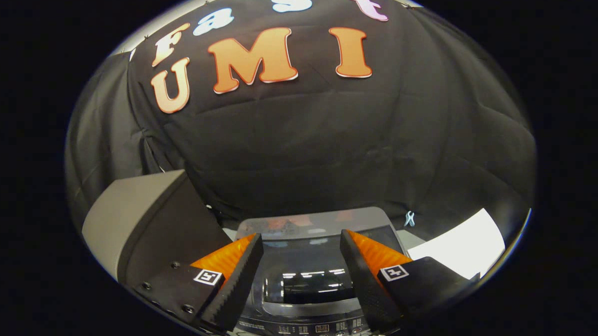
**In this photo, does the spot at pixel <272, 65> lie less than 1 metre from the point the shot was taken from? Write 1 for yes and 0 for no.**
1

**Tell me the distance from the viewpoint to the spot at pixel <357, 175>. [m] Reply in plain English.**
The estimated depth of the spot at pixel <357, 175> from the camera is 0.855 metres.

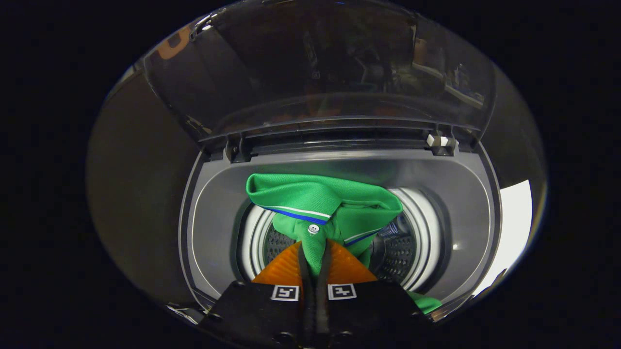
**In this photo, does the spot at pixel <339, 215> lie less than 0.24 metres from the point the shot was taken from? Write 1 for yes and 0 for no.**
1

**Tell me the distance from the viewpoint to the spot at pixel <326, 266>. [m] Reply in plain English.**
The estimated depth of the spot at pixel <326, 266> from the camera is 0.096 metres.

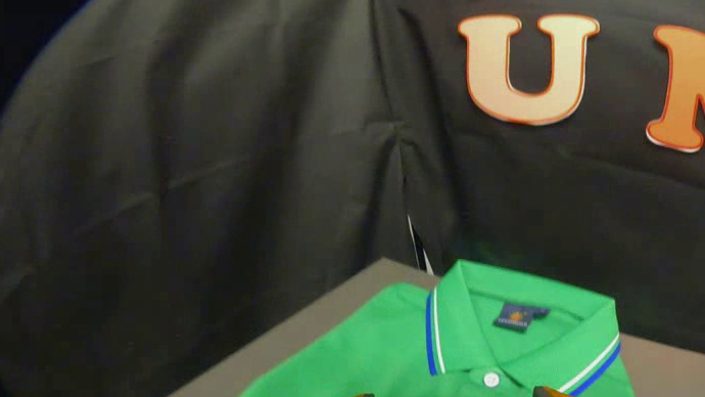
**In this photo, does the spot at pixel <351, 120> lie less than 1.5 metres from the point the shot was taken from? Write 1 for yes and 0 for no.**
1

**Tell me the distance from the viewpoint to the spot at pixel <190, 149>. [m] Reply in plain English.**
The estimated depth of the spot at pixel <190, 149> from the camera is 0.651 metres.

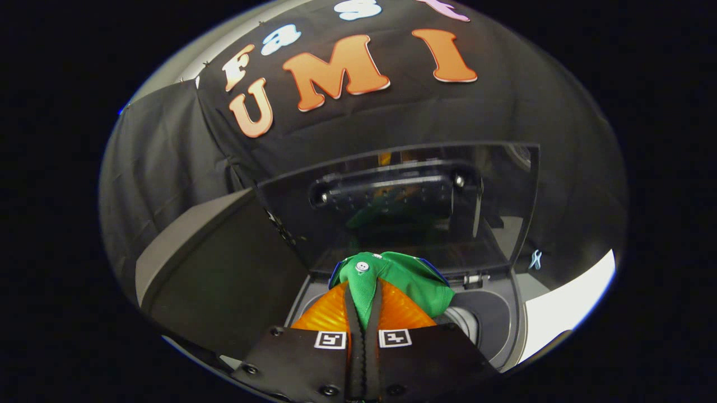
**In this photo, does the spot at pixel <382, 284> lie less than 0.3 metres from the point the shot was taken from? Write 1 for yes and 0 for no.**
1

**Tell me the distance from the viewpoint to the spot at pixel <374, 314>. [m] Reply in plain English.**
The estimated depth of the spot at pixel <374, 314> from the camera is 0.088 metres.

